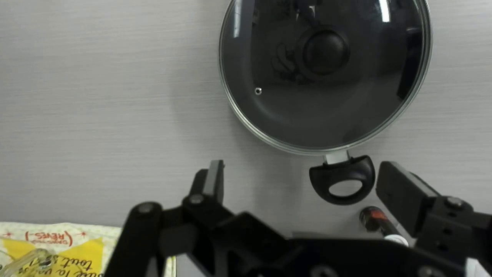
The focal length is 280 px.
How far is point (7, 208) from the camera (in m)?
0.59
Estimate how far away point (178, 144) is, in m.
0.51
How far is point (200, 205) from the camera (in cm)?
11.2
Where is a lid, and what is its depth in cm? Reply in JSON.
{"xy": [315, 115], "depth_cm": 43.1}
